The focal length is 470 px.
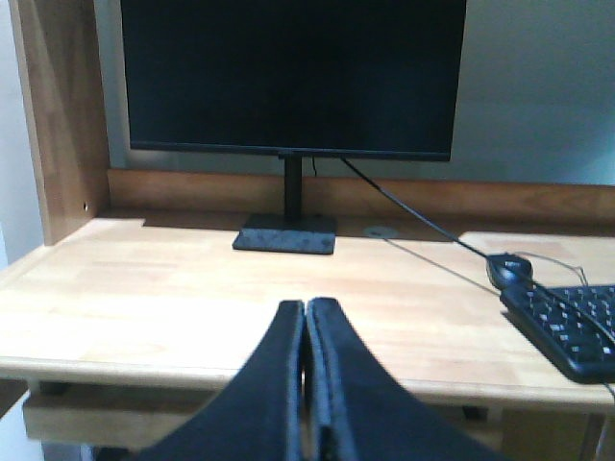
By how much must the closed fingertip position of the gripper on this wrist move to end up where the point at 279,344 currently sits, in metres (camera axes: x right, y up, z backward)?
(-0.005, 0.005, 0.028)

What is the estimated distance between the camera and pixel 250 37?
2.472 ft

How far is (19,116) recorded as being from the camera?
30.69 inches

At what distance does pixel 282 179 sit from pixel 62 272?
0.435 meters

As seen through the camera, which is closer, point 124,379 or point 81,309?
point 124,379

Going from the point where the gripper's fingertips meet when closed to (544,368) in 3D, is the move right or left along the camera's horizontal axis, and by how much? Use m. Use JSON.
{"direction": "right", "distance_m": 0.256}

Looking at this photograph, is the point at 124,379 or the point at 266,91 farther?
the point at 266,91

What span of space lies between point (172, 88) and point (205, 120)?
0.234 feet

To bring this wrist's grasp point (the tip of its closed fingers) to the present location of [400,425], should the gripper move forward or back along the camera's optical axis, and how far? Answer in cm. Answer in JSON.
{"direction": "back", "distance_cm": 5.4}

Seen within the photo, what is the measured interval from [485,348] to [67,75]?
2.534ft

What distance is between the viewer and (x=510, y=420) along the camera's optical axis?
0.529 m

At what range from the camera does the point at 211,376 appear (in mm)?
497

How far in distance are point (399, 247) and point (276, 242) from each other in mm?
215

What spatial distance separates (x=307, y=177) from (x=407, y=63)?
1.013 feet

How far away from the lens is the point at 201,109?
2.585ft

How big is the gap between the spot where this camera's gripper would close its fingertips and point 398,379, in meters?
0.408

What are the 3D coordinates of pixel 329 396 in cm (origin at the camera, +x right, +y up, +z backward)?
(0.4, -3.1, -8.1)

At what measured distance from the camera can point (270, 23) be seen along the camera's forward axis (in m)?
0.746

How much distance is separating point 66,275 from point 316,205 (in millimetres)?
476

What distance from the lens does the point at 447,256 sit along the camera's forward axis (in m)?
0.801

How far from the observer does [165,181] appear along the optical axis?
986 mm

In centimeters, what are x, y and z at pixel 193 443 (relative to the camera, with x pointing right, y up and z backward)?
(-1.4, -2.9, -6.2)

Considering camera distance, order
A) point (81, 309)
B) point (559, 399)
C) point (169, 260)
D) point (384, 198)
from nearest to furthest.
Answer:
point (559, 399)
point (81, 309)
point (169, 260)
point (384, 198)

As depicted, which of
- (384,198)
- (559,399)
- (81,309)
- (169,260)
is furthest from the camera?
(384,198)

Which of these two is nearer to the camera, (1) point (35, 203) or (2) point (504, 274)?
(2) point (504, 274)

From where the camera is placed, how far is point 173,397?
53.5cm

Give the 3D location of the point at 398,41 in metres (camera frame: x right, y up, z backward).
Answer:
(0.142, 0.271, -0.742)
